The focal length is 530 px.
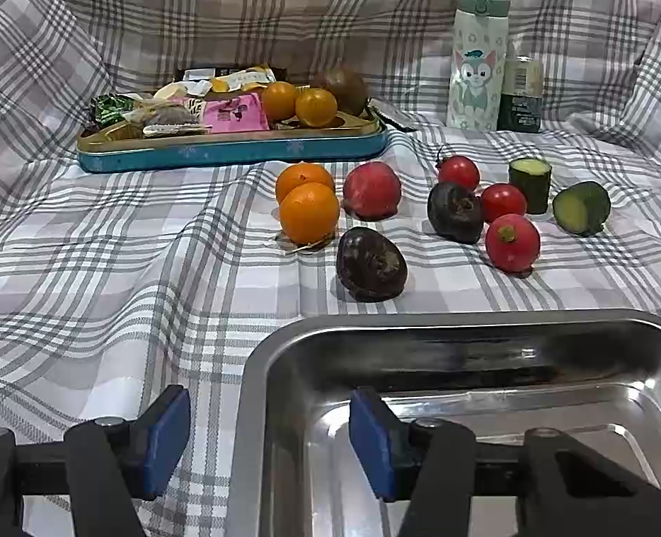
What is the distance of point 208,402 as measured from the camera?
0.232 metres

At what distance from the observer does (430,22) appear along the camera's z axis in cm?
61.5

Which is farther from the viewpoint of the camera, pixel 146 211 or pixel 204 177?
pixel 204 177

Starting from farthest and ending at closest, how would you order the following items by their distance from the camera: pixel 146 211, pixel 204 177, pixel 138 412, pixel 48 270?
pixel 204 177, pixel 146 211, pixel 48 270, pixel 138 412

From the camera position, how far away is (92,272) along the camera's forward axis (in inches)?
12.32

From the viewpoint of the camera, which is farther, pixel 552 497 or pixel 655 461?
pixel 655 461

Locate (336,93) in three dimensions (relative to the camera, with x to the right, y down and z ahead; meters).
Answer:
(0.008, -0.177, 0.517)

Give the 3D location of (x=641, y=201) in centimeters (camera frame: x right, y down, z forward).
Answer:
(29.0, -6.1, 42.6)

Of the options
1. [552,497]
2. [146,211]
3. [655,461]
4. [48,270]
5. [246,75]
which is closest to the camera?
[552,497]

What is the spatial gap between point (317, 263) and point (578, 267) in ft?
0.598

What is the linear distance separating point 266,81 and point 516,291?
0.423 metres

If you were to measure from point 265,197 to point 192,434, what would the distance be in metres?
0.236

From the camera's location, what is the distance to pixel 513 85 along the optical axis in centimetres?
59.0

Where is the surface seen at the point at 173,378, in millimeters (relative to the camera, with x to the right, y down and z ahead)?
(-74, 52, 239)

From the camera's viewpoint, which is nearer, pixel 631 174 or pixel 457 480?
pixel 457 480

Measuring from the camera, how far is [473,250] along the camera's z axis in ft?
1.166

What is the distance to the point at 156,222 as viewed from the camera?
1.231 ft

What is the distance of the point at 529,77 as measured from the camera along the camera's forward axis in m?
0.582

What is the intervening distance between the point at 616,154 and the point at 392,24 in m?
0.318

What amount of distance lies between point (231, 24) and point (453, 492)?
2.041ft

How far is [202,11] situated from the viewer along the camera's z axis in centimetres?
56.3

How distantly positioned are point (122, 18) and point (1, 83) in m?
0.212

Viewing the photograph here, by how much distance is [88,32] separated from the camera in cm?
57.5
